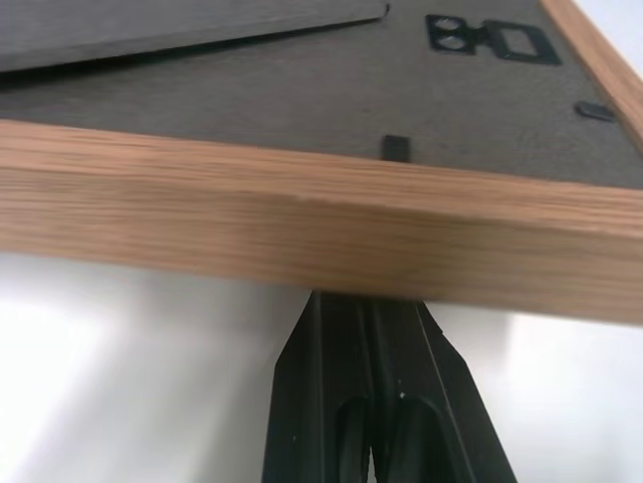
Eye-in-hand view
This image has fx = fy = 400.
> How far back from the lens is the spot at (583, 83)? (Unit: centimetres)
11.6cm.
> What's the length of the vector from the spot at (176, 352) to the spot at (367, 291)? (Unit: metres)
0.063m.
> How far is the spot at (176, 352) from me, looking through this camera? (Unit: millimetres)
105mm.
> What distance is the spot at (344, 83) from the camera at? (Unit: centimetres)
10.1cm.
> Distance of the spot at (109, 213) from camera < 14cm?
Yes.
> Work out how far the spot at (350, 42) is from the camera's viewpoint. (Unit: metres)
0.120m.
